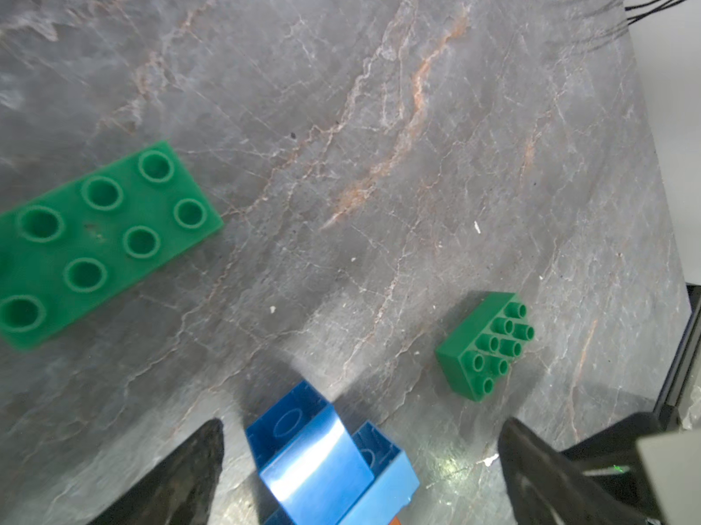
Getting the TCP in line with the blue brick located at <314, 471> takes 1.7 cm to the left and 2.5 cm down.
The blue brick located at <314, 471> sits 10.9 cm from the camera.
